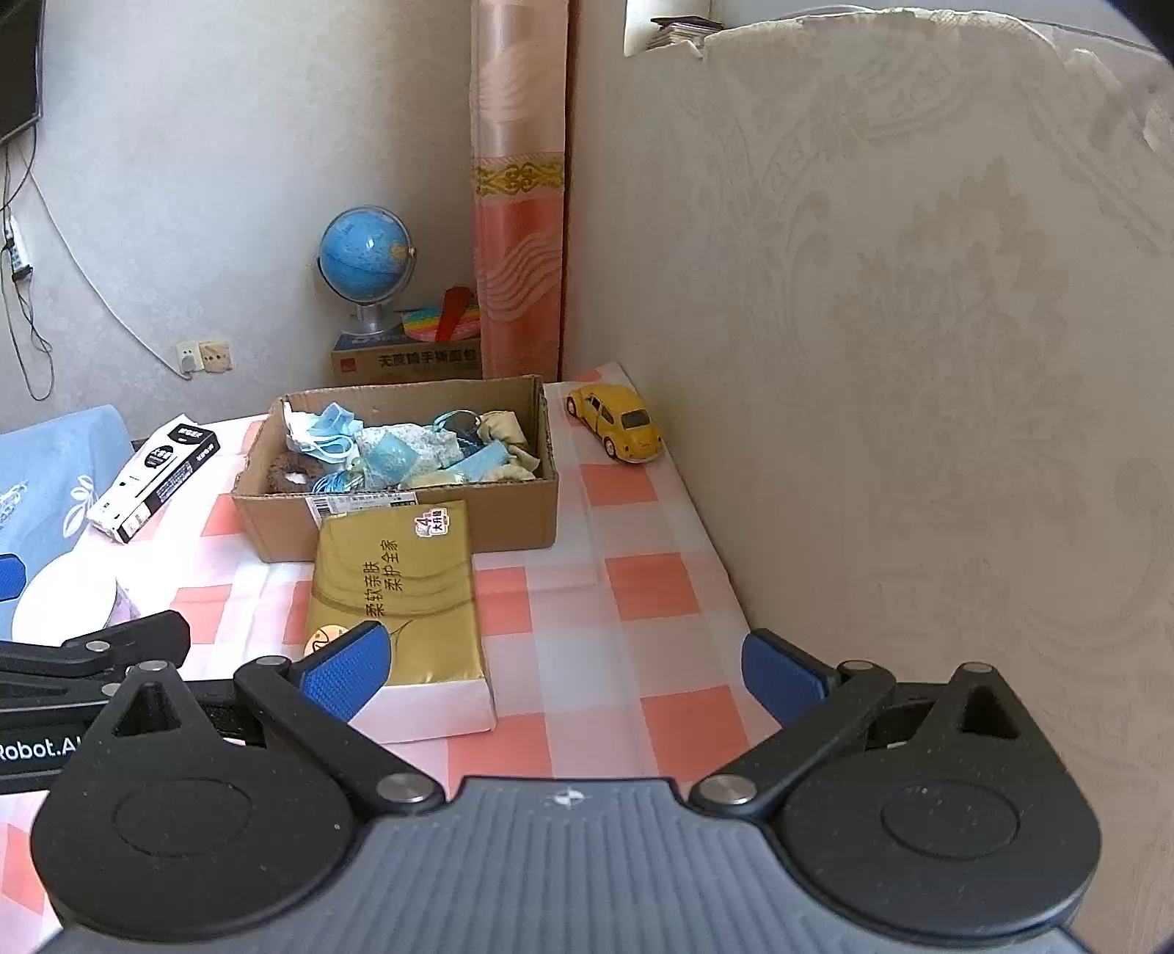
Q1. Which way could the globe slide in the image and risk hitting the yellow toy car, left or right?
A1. right

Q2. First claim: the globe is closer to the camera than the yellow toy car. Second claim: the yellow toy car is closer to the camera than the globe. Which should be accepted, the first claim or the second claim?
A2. the second claim

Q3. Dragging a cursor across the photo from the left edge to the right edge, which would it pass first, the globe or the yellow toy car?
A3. the globe

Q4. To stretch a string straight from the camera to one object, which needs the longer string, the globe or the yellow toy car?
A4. the globe

